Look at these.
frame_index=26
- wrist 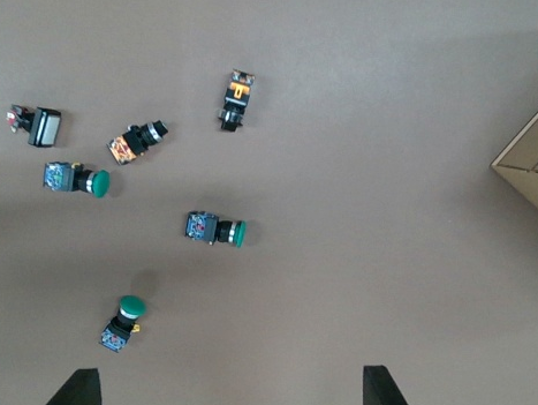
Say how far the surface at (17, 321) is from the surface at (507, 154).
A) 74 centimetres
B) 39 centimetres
A
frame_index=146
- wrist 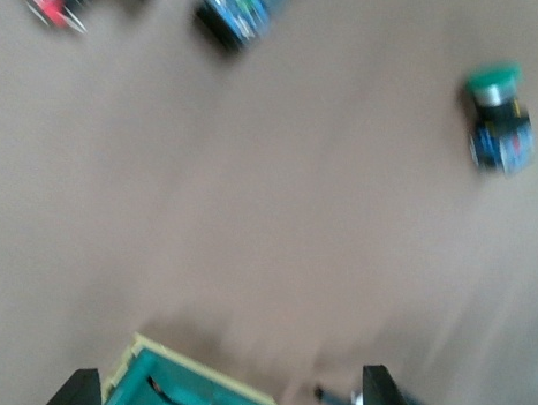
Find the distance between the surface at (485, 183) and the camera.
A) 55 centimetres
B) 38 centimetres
B
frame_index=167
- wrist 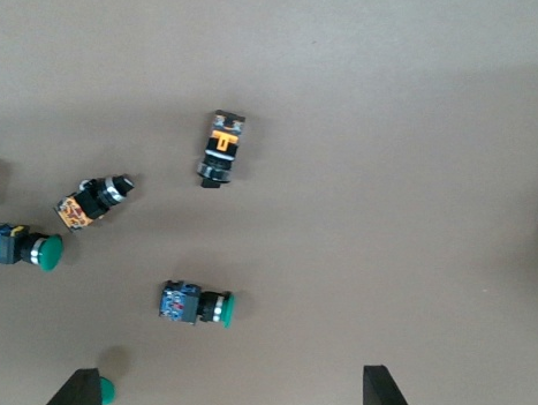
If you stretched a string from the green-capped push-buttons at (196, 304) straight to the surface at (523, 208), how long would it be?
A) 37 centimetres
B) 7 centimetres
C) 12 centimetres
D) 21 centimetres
A
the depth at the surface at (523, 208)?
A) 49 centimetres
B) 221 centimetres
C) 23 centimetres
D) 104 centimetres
A
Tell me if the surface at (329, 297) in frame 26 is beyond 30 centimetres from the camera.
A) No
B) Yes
B
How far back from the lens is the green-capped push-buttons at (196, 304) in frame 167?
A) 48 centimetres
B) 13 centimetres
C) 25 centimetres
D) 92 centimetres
A
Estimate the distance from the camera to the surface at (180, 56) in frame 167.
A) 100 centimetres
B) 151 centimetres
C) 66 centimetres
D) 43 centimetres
D
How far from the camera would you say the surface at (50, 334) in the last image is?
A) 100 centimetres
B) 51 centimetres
B
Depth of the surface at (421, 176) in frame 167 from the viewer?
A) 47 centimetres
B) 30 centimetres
A
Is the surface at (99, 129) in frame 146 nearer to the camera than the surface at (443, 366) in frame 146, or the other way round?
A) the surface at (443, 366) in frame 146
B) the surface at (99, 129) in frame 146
B
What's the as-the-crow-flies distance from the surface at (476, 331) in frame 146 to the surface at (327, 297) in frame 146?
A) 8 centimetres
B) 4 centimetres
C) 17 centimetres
C
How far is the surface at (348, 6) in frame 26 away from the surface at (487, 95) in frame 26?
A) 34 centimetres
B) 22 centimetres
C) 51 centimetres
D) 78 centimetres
B
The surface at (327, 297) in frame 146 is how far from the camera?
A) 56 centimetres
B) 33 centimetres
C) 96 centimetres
B
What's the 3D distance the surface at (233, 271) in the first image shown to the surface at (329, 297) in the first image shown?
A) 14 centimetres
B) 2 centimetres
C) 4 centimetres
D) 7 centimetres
A
